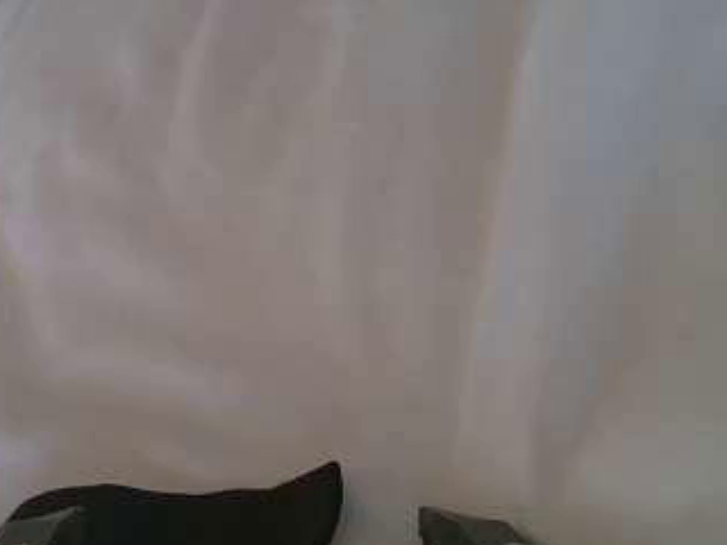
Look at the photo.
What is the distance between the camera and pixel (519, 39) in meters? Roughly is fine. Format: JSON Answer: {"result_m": 0.29}
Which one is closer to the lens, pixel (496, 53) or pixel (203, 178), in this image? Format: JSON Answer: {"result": "pixel (496, 53)"}
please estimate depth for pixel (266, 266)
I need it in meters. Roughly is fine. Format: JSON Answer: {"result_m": 0.29}
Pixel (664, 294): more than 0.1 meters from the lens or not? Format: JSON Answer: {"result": true}
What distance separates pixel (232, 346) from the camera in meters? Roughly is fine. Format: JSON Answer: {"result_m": 0.27}
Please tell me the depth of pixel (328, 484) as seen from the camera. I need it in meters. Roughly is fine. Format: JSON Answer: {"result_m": 0.21}
